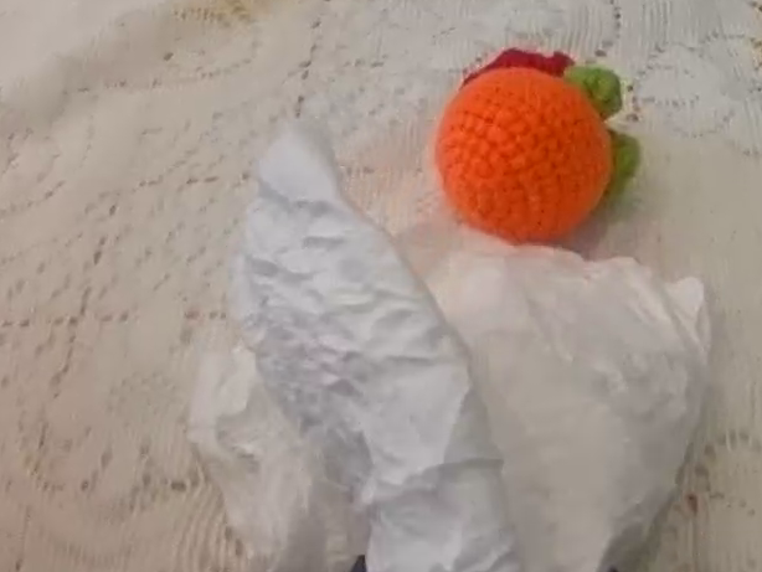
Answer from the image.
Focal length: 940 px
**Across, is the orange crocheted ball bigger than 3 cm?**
yes

